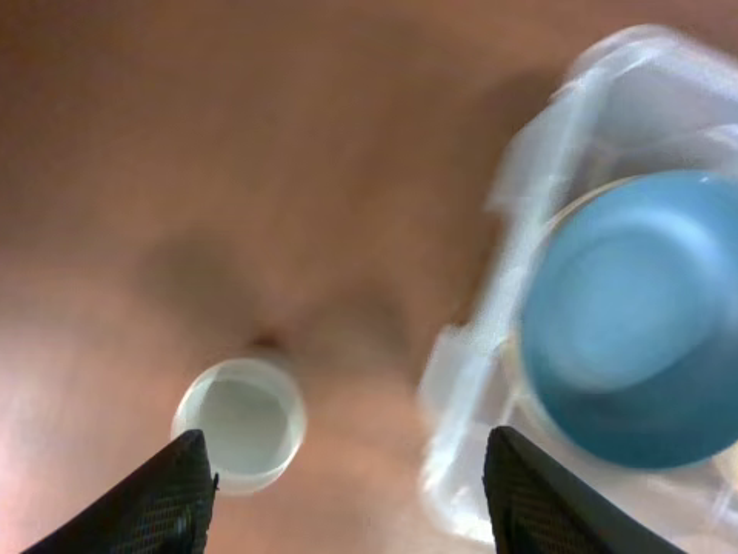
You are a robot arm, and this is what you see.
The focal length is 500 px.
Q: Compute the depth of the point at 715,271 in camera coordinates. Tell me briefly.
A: The point at 715,271 sits 37.1 cm from the camera.
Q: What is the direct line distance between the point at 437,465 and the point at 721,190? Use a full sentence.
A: The estimated distance from the point at 721,190 to the point at 437,465 is 25.3 cm.
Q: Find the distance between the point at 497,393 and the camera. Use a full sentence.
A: The camera's distance to the point at 497,393 comes out to 40.1 cm.
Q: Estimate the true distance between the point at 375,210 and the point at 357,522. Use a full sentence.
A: A straight line from the point at 375,210 to the point at 357,522 would be 25.3 cm long.
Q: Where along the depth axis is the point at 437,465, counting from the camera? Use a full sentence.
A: The z-distance from the camera to the point at 437,465 is 26.4 cm.
